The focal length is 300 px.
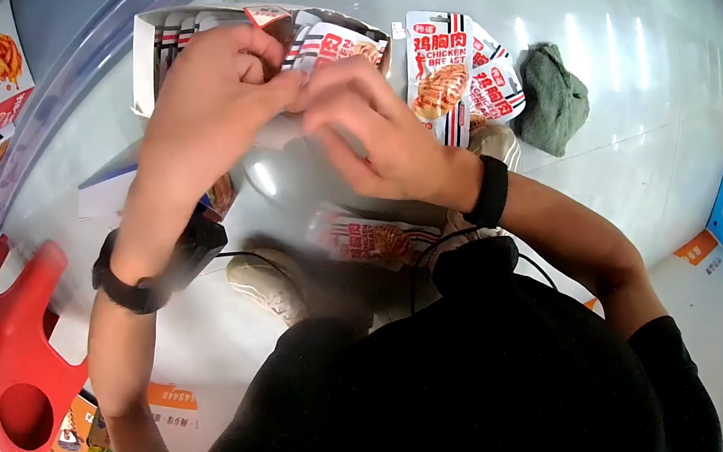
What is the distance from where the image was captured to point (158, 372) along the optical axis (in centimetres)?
76.7

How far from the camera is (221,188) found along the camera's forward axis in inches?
14.22

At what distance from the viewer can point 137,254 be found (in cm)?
13.1

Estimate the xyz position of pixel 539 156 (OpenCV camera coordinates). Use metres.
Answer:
(0.284, -0.109, 0.406)

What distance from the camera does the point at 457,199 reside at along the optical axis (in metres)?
0.242

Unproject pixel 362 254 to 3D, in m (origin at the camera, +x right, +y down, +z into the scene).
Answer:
(0.001, 0.044, 0.464)

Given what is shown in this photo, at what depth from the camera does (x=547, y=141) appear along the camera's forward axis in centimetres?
33.9

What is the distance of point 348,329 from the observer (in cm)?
45.9

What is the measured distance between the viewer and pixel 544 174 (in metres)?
0.416

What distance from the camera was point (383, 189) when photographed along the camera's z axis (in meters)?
0.226

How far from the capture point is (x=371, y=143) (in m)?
0.187
